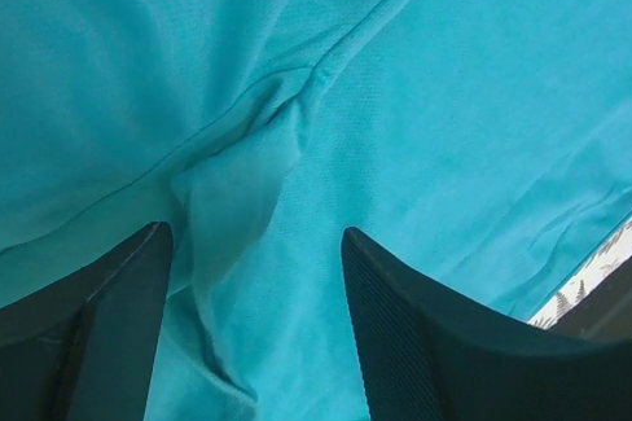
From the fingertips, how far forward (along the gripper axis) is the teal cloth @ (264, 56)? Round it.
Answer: 5 centimetres
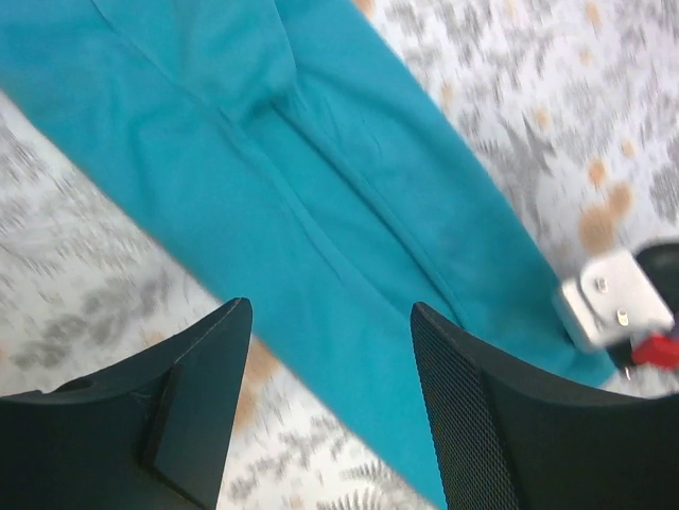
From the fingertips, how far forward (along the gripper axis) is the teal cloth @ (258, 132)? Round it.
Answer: 17 centimetres
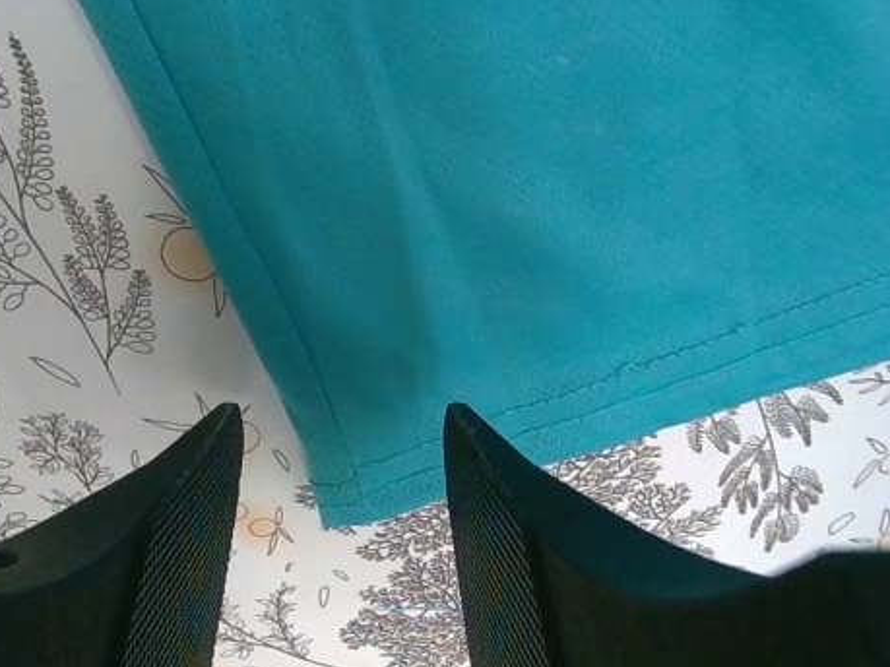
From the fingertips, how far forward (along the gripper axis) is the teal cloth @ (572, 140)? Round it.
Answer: 3 centimetres
